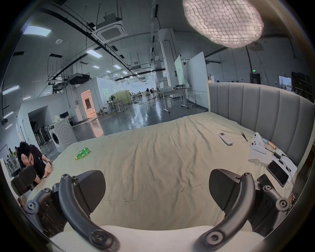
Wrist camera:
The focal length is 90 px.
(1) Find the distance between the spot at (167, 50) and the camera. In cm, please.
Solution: The depth is 459.5 cm.
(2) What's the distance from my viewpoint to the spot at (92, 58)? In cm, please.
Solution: Depth: 434.5 cm.
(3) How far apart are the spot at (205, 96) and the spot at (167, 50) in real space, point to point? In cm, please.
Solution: The distance is about 446.7 cm.
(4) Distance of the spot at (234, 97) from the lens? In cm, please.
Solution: Looks like 58.9 cm.
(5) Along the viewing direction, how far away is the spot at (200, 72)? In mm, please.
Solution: 2407 mm from the camera.
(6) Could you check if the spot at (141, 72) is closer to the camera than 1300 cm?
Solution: yep
